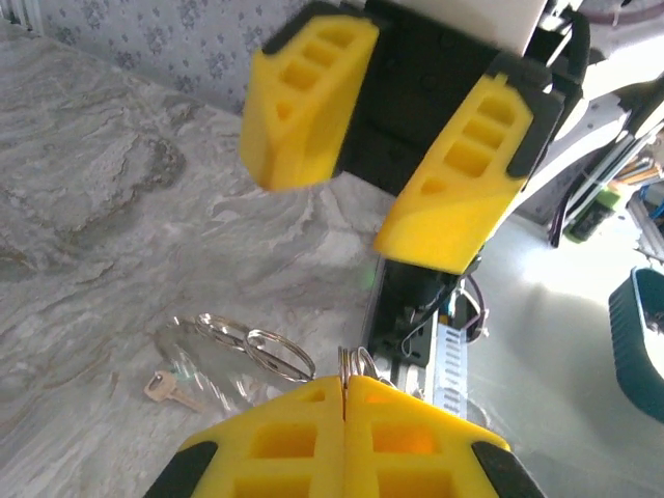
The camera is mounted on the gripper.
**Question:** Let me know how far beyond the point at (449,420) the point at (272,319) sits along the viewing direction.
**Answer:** 36.0 cm

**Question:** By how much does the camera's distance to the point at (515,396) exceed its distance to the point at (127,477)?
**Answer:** 15.9 cm

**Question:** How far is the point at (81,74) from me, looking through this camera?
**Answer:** 62.3 cm

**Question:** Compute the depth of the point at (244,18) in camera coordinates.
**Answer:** 65.3 cm

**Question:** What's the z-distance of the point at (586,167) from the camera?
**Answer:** 66.4 cm

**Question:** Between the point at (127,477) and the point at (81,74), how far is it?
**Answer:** 59.8 cm

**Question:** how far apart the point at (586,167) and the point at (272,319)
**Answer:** 57.3 cm

